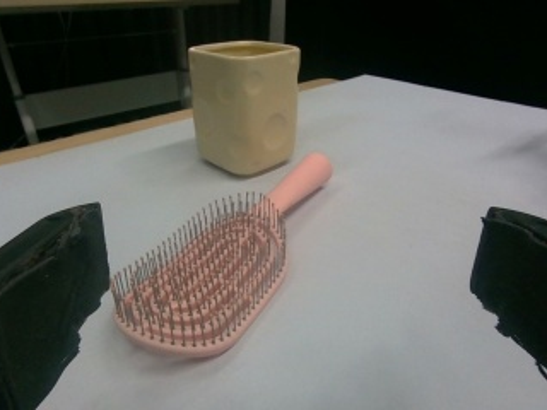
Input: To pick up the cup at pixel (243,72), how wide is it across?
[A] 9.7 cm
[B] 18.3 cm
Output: [A] 9.7 cm
